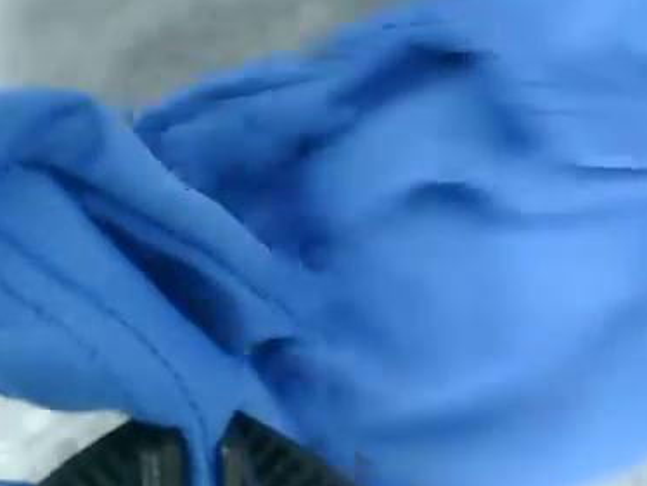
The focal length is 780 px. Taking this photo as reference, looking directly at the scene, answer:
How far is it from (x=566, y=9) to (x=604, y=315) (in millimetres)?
67

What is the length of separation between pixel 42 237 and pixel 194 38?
8.2cm

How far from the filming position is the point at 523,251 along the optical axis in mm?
178

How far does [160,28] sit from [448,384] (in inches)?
4.09

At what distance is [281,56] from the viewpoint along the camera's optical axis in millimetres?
179

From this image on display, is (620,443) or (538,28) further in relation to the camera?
(620,443)

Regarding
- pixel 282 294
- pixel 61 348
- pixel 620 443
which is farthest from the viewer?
pixel 620 443

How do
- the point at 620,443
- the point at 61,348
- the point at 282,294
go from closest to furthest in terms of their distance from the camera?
the point at 61,348
the point at 282,294
the point at 620,443

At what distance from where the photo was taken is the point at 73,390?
0.378 ft

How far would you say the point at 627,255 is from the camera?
0.182m

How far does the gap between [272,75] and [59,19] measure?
5.1cm

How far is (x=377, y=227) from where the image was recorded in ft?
0.572

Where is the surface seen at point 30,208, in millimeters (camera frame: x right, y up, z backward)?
(-42, 5, -110)

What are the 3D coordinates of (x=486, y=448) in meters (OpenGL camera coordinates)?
(0.038, -0.048, -0.185)

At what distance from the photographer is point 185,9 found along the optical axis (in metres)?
0.176

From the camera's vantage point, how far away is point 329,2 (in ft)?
0.585

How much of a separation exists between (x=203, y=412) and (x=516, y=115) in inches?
3.55

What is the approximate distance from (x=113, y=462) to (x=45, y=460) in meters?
0.111

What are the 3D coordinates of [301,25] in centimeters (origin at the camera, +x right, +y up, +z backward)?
(-0.5, 4.8, -17.9)

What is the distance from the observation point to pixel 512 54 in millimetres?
166

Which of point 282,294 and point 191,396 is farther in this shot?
point 282,294

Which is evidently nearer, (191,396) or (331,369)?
(191,396)

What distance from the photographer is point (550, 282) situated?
180 millimetres
